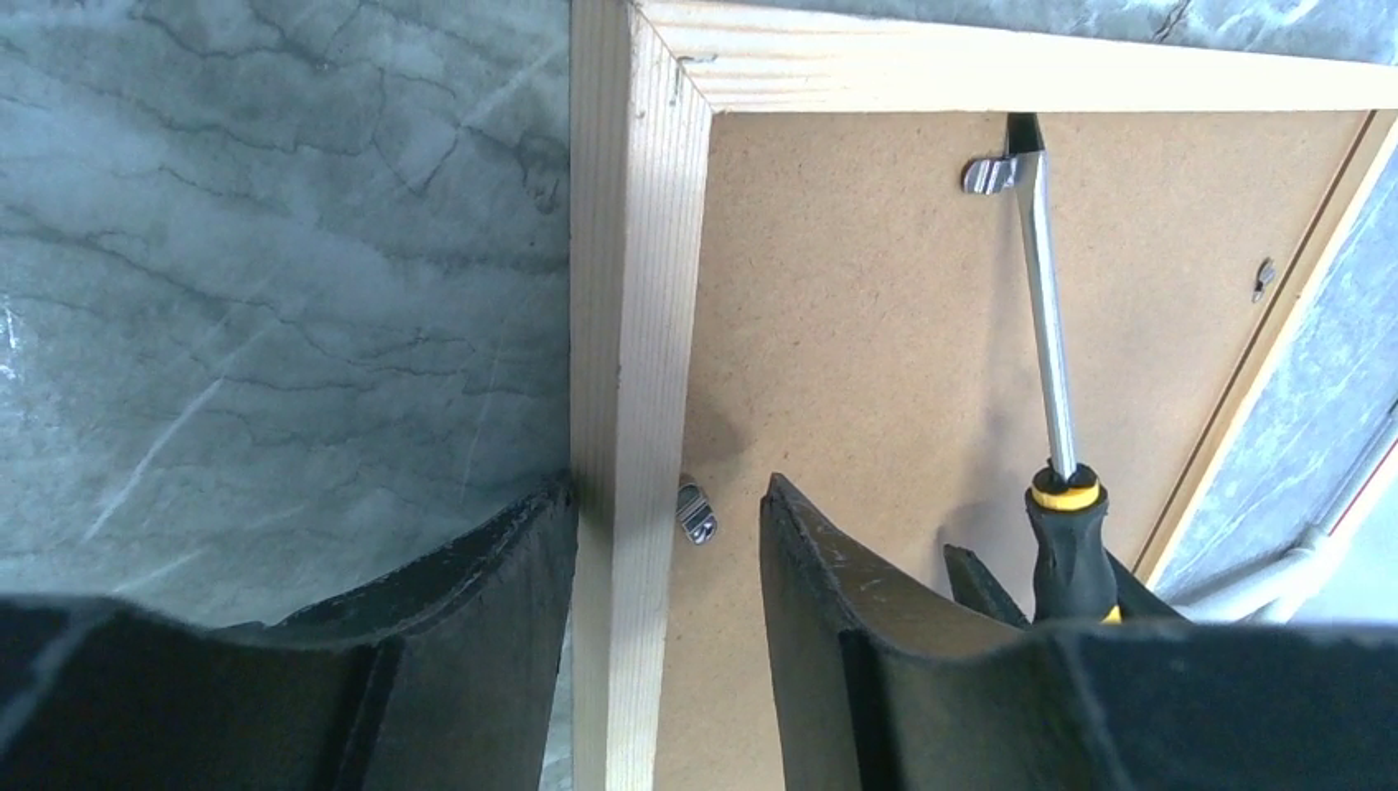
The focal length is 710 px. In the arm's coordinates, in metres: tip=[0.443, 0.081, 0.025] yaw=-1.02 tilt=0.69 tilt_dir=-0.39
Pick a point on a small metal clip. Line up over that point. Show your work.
Small metal clip: pixel (698, 508)
Where the gripper would land: (667, 483)
Offset right in the image ≈ 0.011 m
Offset up in the image ≈ -0.015 m
Image right, in the arm's axes = (cos(yaw), sin(yaw)) = (cos(-1.02), sin(-1.02)) = (0.523, -0.852)
Image up, in the arm's axes = (-sin(yaw), cos(yaw)) = (0.852, 0.523)
Move = offset right × image right + offset up × image up = 0.011 × (0.523, -0.852) + (-0.015) × (0.852, 0.523) = (-0.007, -0.017) m
New position = tip + move = (0.443, 0.081) + (-0.007, -0.017) = (0.436, 0.064) m
Length of the move = √((-0.007)² + (-0.017)²) = 0.018 m
Lined up before moving (within 0.02 m)? 0.018 < 0.02, so yes
